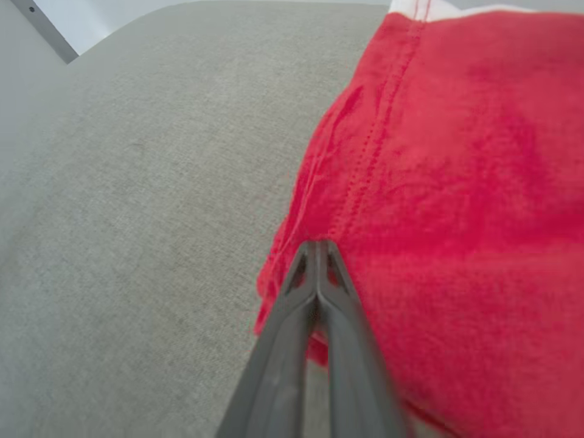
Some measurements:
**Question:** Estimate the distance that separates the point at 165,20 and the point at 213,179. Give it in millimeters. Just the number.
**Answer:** 296

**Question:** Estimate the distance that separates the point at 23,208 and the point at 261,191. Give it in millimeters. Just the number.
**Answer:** 173

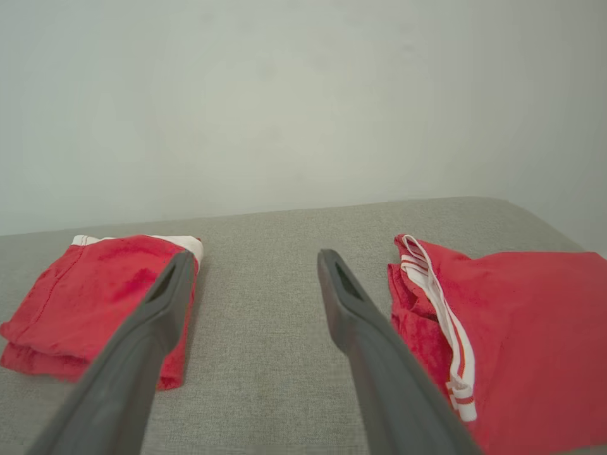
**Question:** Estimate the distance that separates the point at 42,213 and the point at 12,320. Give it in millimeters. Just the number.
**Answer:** 548

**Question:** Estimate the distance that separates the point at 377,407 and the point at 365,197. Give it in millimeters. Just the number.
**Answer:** 609

